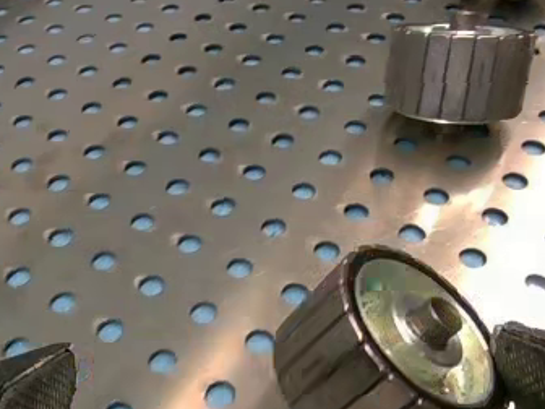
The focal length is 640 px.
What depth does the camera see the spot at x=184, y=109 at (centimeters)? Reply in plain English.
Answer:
Estimated at 21.9 cm.
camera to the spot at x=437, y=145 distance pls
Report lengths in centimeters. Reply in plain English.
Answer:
Around 20.4 cm.
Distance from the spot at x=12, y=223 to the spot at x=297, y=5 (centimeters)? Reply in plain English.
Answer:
14.6 cm
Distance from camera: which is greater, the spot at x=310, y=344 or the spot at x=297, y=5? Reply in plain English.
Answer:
The spot at x=297, y=5 is deeper.
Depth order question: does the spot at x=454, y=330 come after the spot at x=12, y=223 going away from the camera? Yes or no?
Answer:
No.
